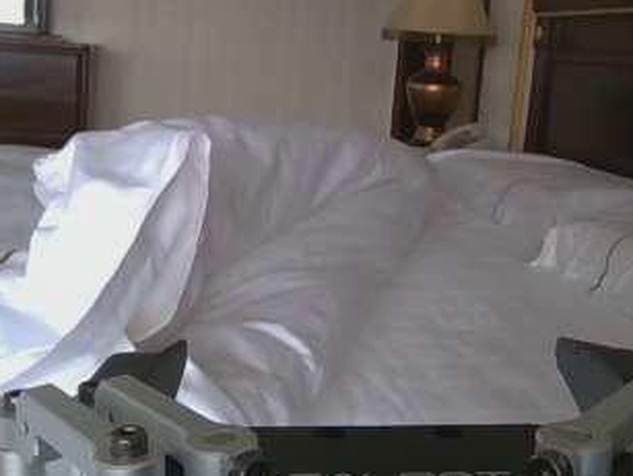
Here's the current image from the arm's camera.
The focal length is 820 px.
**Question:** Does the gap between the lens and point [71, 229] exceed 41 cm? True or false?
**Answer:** True.

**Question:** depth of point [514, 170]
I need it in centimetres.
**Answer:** Roughly 209.4 cm from the viewpoint.

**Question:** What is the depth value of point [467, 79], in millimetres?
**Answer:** Looks like 3261 mm.

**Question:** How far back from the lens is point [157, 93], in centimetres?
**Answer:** About 412.2 cm from the camera.

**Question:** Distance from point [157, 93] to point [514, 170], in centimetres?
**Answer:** Somewhere around 248.6 cm.

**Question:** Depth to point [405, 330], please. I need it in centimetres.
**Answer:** It's about 113.9 cm away.

